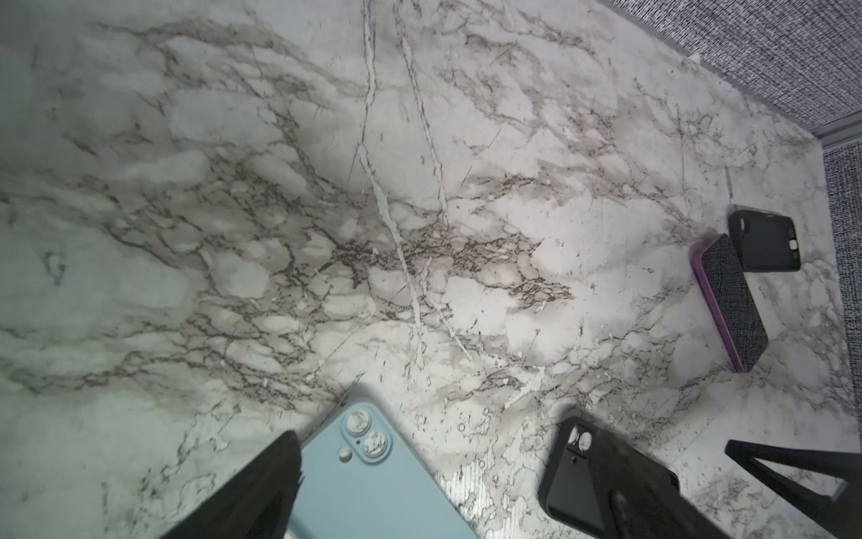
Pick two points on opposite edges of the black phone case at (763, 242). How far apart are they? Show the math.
Physical span ≈ 7.5 cm
Edge pixels: (763, 212), (764, 271)
Apparent span = √((764 − 763)² + (271 − 212)²) = 59 px
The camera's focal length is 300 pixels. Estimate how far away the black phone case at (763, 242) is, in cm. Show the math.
Depth = focal length × physical span ÷ apparent span = 300 × 7.5 ÷ 59 = 38.1 cm
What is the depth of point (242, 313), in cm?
18.0
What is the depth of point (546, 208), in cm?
27.7
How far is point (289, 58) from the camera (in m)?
0.208
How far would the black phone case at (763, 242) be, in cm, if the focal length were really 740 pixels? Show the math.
Depth = focal length × physical span ÷ apparent span = 740 × 7.5 ÷ 59 = 94.1 cm
